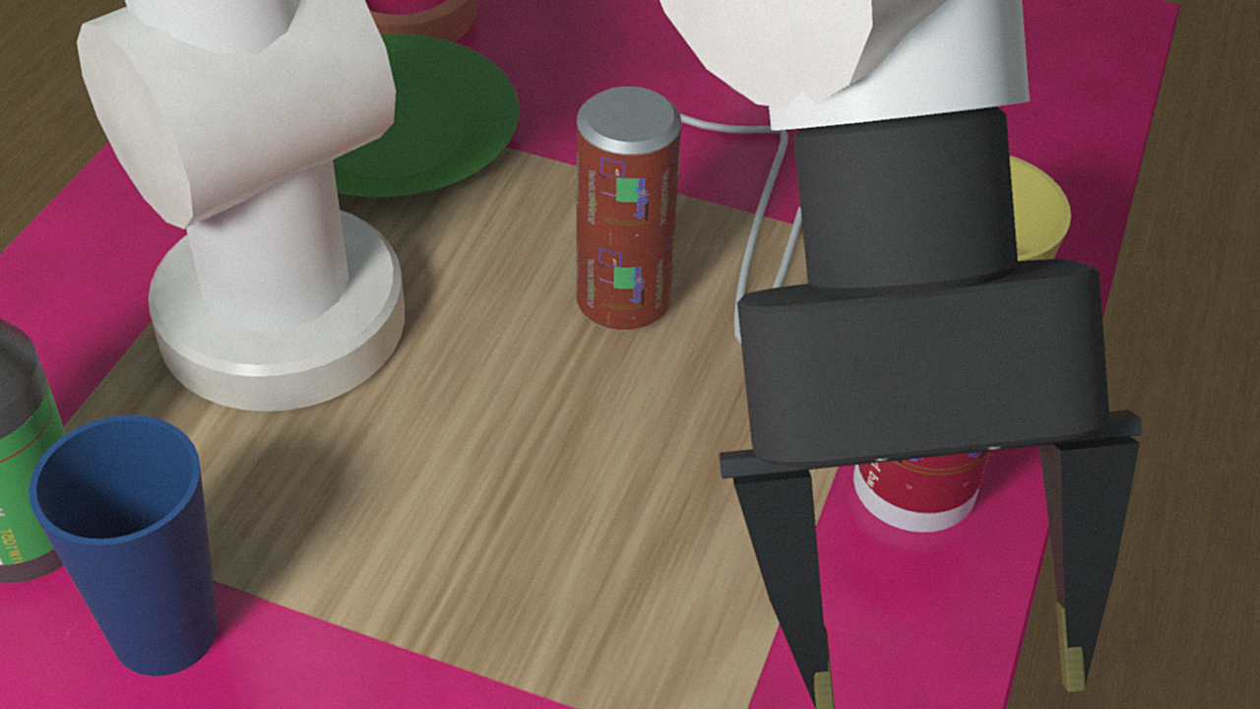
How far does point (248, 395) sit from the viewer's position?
0.833 m

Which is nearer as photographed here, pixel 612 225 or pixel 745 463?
pixel 745 463

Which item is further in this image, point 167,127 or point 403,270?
point 403,270

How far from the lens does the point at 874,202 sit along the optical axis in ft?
1.543

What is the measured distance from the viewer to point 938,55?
456mm

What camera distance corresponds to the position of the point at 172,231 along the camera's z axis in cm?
94.1

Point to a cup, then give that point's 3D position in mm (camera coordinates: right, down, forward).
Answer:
(149, 566), at (-199, 88, 667)

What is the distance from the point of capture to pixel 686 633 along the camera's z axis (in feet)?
2.489

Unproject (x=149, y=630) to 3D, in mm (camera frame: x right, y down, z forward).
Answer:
(-210, 121, 703)

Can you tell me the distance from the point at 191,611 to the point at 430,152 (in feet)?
1.221

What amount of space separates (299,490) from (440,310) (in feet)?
0.469

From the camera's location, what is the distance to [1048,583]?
1792 millimetres

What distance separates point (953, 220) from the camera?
469 mm

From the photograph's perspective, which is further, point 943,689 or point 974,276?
point 943,689

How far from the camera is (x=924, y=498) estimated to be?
0.786 metres

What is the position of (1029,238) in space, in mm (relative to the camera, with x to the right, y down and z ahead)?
(213, -62, 860)

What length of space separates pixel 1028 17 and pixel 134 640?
0.732 meters

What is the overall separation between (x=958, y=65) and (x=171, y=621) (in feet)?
1.420
